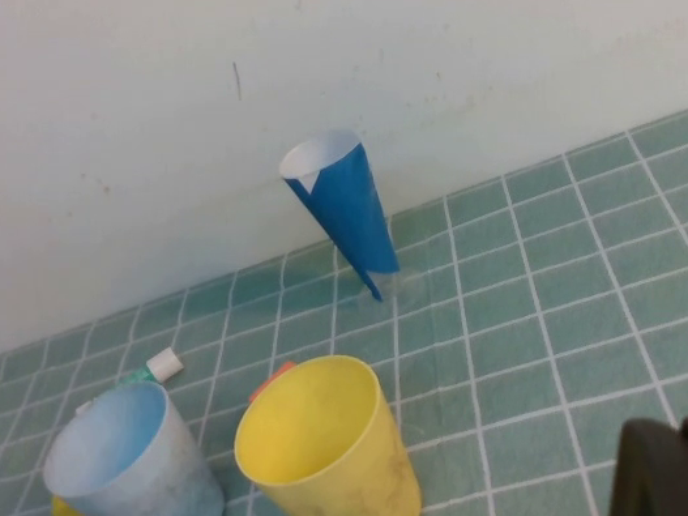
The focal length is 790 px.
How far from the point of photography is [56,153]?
61.8cm

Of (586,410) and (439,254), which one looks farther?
(439,254)

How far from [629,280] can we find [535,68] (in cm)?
17.9

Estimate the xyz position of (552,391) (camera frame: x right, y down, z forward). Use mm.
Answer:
(114, 73, 432)

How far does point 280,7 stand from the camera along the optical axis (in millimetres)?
546

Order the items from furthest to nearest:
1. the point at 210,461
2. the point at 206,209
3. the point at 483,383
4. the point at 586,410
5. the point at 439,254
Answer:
the point at 206,209 → the point at 439,254 → the point at 210,461 → the point at 483,383 → the point at 586,410

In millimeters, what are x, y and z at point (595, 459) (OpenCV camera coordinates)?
(124, 99, 388)

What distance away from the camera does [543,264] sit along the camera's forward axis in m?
0.51

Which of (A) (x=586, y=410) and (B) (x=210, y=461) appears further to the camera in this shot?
(B) (x=210, y=461)

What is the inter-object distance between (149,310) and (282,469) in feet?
1.02

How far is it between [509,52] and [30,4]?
0.33 meters

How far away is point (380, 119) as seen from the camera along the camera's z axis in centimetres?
59.3

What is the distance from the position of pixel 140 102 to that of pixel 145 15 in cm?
6.7

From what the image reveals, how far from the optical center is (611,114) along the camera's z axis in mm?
584

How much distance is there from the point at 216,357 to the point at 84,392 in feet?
0.39

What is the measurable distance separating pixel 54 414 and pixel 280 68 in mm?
316

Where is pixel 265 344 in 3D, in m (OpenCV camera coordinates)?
(-0.057, 0.063, 0.572)

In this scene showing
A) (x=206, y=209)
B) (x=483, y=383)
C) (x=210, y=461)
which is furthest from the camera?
(x=206, y=209)

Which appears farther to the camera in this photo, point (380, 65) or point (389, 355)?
point (380, 65)

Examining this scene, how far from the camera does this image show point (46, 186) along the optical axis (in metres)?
0.63

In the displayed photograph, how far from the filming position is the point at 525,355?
45.9cm

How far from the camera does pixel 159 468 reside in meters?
0.44

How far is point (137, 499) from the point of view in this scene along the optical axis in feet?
1.43
